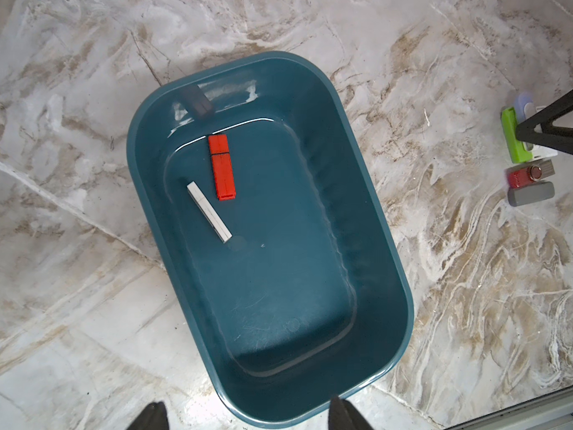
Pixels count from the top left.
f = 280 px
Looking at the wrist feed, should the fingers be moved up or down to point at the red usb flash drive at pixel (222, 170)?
up
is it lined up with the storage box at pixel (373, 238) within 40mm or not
no
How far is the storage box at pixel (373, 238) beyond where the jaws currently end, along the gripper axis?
146mm
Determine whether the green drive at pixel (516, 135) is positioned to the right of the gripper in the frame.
yes
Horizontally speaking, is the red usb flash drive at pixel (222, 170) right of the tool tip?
no
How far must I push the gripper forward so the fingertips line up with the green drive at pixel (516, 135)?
263mm
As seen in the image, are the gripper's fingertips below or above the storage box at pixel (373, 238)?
below
